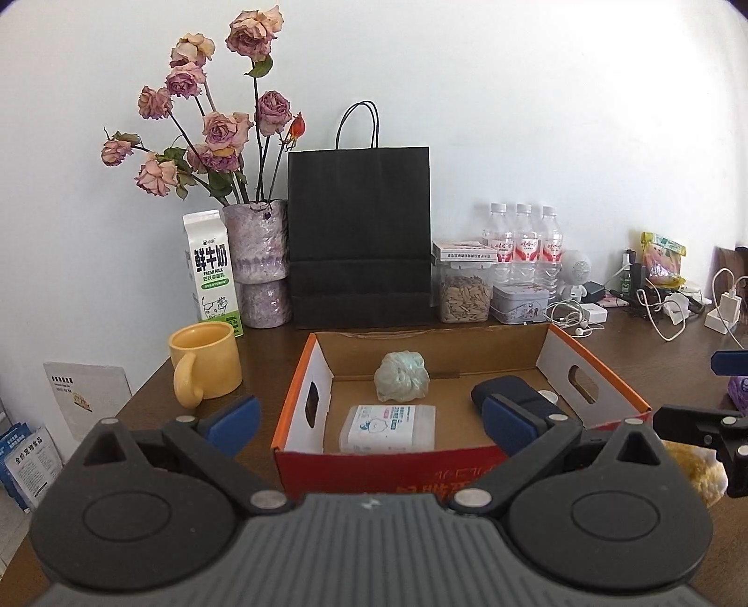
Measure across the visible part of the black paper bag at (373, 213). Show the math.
Physical size ≈ 24.9 cm
Endpoints: (288, 215), (429, 213)
Apparent size = sqrt((429 - 288)^2 + (215 - 213)^2) = 141 px
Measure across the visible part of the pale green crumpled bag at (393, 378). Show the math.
Physical size ≈ 6.3 cm
Endpoints: (374, 383), (427, 370)
Apparent size = sqrt((427 - 374)^2 + (383 - 370)^2) = 55 px
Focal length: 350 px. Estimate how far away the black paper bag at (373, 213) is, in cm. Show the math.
Depth = focal length * physical size / apparent size = 350 * 24.9 / 141 = 61.8 cm
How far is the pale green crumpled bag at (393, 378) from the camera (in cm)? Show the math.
Depth = focal length * physical size / apparent size = 350 * 6.3 / 55 = 40.1 cm
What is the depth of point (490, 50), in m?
0.580
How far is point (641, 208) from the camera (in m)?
0.694
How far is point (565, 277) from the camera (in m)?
0.702
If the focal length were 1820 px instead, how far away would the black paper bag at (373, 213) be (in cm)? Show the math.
Depth = focal length * physical size / apparent size = 1820 * 24.9 / 141 = 321.4 cm
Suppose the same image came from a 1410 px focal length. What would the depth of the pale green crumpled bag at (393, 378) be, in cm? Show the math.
Depth = focal length * physical size / apparent size = 1410 * 6.3 / 55 = 161.5 cm
